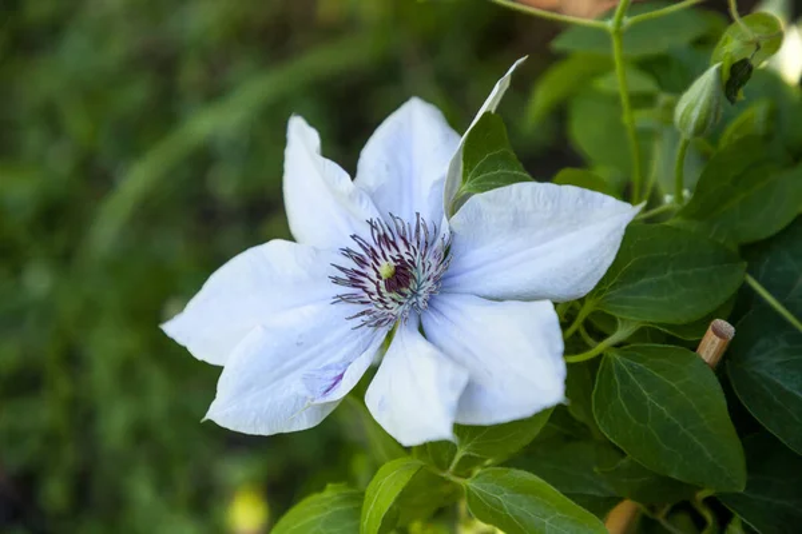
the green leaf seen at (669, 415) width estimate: 3.1 cm
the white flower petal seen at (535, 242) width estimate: 3.1 cm
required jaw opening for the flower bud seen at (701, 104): 1.3 cm
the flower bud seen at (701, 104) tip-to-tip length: 2.4 cm
